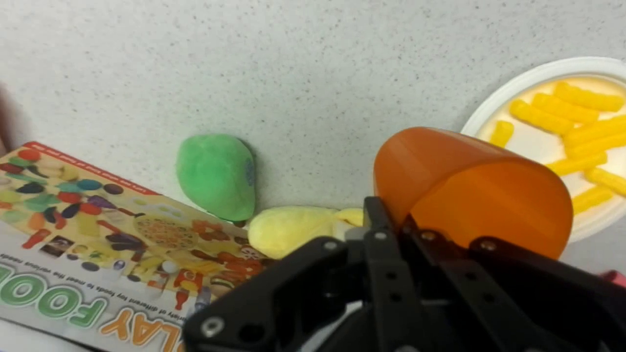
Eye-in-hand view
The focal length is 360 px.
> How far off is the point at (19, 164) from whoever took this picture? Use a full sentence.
Relative to the camera, the point at (19, 164) sits at a depth of 296 millimeters.
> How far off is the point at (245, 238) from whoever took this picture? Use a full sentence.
Relative to the camera, the point at (245, 238) sits at a depth of 361 millimeters.
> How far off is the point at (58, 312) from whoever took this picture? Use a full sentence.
Relative to the camera, the point at (58, 312) sits at a depth of 221 millimeters.
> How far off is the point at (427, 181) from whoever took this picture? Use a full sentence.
Relative to the camera, the point at (427, 181) sits at a depth of 139 millimeters.
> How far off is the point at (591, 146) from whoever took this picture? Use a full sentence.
Relative to the camera, the point at (591, 146) sits at a depth of 295 millimeters.
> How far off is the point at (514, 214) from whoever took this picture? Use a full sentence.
Relative to the camera, the point at (514, 214) sits at a depth of 170 millimeters.
